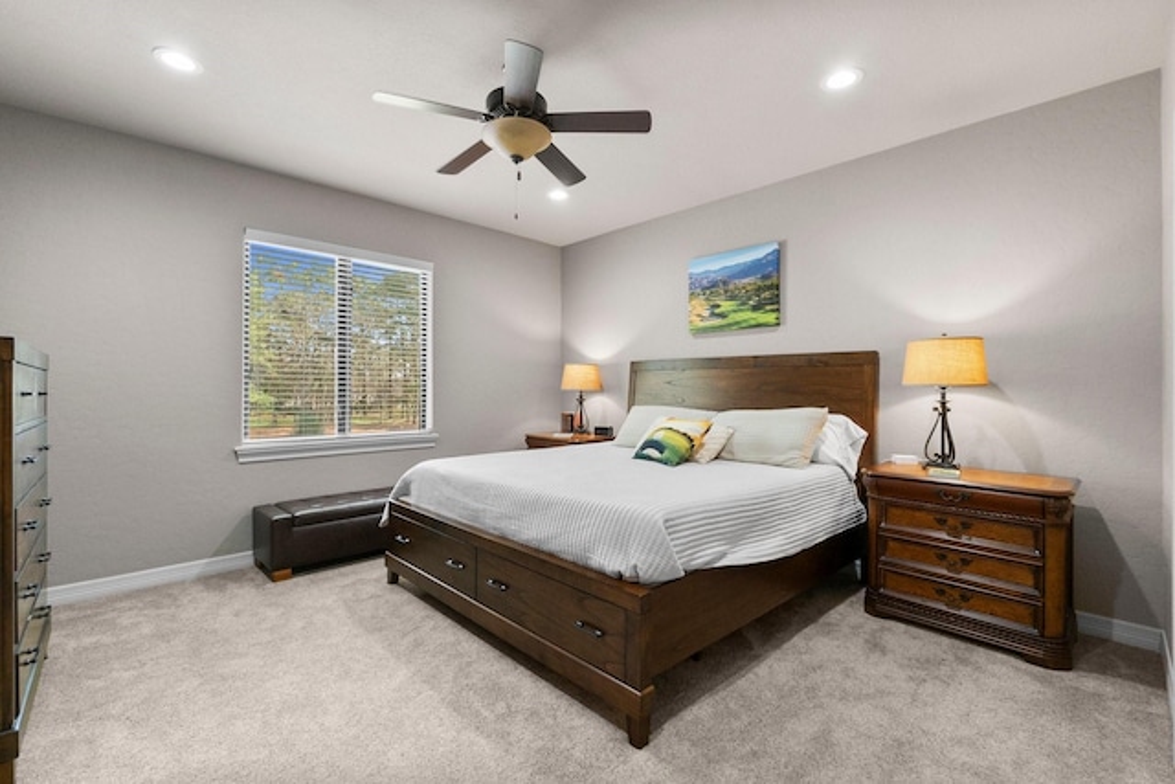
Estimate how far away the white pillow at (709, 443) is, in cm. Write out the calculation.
Edge pixels: (724, 425), (699, 463)
Real size ≈ 28.6 cm
Apparent size = √((724 − 699)² + (463 − 425)²) = 45 px
Focal length ≈ 530 px
Distance = focal length × real size ÷ apparent size = 530 × 28.6 ÷ 45 = 336.8 cm
